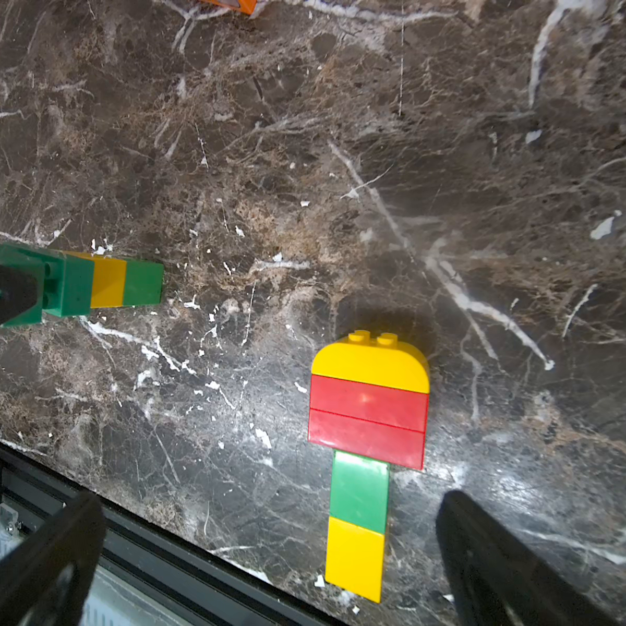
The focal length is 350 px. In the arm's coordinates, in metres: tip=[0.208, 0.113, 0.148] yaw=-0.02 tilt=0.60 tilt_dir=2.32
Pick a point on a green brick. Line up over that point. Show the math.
Green brick: at (360, 477)
Going straight down, the gripper lands at: (358, 401)
Gap right in the picture ≈ 0.002 m
Gap up in the picture ≈ -0.040 m
Picture right, in the arm's axes = (cos(yaw), sin(yaw)) = (cos(-0.02), sin(-0.02)) = (1.000, -0.020)
Picture up, in the arm's axes = (-sin(yaw), cos(yaw)) = (0.020, 1.000)
Move = gap right × picture right + gap up × picture up = 0.002 × (1.000, -0.020) + (-0.040) × (0.020, 1.000) = (0.001, -0.040) m
New position = tip + move = (0.208, 0.113) + (0.001, -0.040) = (0.209, 0.073) m
Distance to move = √(0.001² + (-0.040)²) = 0.040 m
Lined up to begin with (within 0.02 m)? 0.040 ≥ 0.02, so no
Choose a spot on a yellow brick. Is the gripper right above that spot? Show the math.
Yellow brick: at (353, 570)
Going straight down, the gripper lands at: (358, 401)
Gap right in the picture ≈ -0.001 m
Gap up in the picture ≈ -0.092 m
Picture right, in the arm's axes = (cos(yaw), sin(yaw)) = (cos(-0.02), sin(-0.02)) = (1.000, -0.020)
Picture up, in the arm's axes = (-sin(yaw), cos(yaw)) = (0.020, 1.000)
Move = gap right × picture right + gap up × picture up = -0.001 × (1.000, -0.020) + (-0.092) × (0.020, 1.000) = (-0.003, -0.092) m
New position = tip + move = (0.208, 0.113) + (-0.003, -0.092) = (0.205, 0.021) m
Distance to move = √((-0.003)² + (-0.092)²) = 0.092 m
Lined up (within 0.02 m)? 0.092 ≥ 0.02, so no
